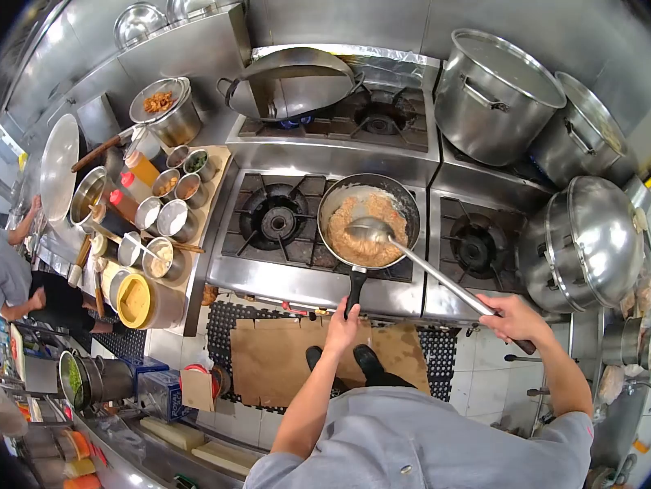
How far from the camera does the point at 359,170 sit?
33.95 inches

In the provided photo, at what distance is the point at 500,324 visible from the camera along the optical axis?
0.331m

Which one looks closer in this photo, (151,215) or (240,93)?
(151,215)

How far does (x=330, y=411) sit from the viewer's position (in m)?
0.460

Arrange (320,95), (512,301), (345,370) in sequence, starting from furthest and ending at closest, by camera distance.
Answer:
(345,370)
(320,95)
(512,301)

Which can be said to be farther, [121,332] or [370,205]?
[121,332]

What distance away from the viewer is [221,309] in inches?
54.20

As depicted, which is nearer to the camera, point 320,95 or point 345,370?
point 320,95

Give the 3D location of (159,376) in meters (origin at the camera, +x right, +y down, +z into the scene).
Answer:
(-0.914, 0.713, 1.010)

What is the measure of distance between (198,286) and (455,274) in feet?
2.590

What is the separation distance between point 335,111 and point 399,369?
1.278 m

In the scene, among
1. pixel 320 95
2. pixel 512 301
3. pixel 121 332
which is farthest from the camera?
pixel 121 332

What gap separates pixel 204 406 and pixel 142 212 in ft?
3.179

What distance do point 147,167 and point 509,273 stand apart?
1321 millimetres

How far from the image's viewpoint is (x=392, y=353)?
1262 mm

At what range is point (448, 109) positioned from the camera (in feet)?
1.926

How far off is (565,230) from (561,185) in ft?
1.046

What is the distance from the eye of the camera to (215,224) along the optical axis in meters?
0.814

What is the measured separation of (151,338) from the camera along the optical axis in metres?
1.328

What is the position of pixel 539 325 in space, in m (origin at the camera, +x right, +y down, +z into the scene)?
(0.340, 0.130, 0.278)

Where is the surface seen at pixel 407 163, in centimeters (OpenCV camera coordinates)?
(28.5, -28.3, 81.6)

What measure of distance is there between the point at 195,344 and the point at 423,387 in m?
1.365

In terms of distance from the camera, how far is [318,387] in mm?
419
